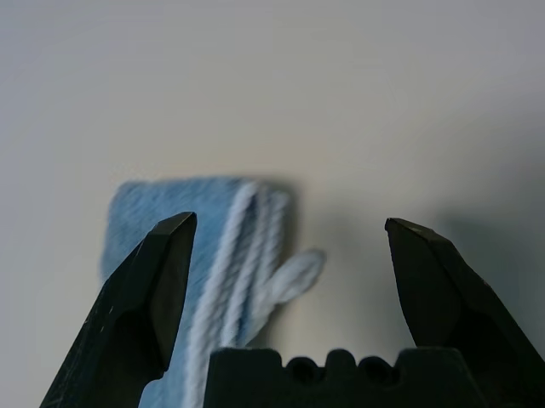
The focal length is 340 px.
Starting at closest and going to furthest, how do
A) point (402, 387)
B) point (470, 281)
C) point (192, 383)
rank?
point (402, 387)
point (470, 281)
point (192, 383)

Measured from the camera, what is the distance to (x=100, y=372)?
0.204 ft

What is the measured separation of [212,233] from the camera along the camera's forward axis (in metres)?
0.184

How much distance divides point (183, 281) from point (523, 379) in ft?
0.281

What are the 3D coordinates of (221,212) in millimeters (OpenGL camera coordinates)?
(-25, -5, -183)

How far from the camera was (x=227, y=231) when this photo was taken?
0.174m

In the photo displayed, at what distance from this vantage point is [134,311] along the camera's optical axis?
0.236 feet

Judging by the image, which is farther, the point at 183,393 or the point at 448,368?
the point at 183,393

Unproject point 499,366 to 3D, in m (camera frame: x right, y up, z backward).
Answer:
(0.049, -0.035, -0.071)

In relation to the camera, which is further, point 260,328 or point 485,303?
point 260,328

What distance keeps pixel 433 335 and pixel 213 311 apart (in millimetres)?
110

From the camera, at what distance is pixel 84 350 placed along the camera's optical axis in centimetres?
6.5

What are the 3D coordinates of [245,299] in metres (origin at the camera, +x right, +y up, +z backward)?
(-0.011, -0.050, -0.173)

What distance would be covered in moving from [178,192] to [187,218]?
108 millimetres

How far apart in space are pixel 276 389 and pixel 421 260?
0.063 metres

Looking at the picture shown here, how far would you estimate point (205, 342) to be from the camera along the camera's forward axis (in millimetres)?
169

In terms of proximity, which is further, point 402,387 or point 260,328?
point 260,328

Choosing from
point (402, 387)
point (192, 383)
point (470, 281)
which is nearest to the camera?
point (402, 387)

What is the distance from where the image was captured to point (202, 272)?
0.182 m

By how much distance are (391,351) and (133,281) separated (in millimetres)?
124

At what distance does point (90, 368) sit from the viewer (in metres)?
0.061

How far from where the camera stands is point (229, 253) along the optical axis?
0.171m

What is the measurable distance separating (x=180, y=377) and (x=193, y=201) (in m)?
0.097
